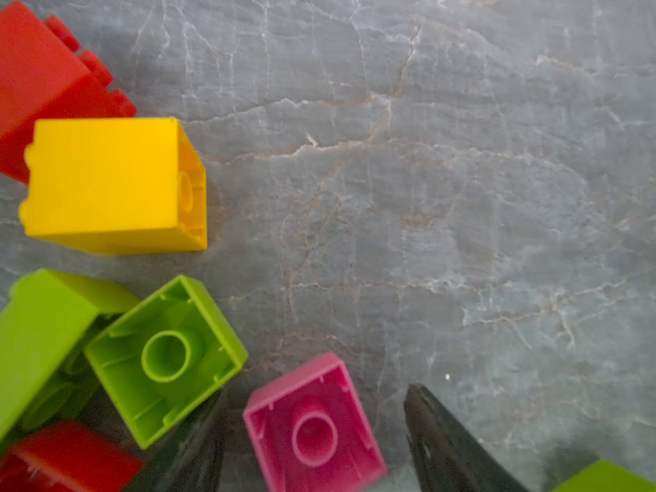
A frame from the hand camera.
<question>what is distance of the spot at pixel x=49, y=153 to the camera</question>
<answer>Roughly 7.2 cm.</answer>
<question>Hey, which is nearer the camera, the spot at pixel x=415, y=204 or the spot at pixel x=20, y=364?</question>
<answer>The spot at pixel x=20, y=364.</answer>
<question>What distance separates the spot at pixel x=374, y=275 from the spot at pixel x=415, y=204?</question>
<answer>Roughly 3.6 cm.</answer>
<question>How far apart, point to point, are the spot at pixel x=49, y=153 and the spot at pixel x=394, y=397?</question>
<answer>Roughly 13.4 cm.</answer>
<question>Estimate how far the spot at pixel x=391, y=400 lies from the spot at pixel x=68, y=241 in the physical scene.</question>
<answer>Roughly 11.9 cm.</answer>
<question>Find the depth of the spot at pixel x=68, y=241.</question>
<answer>Roughly 7.7 cm.</answer>
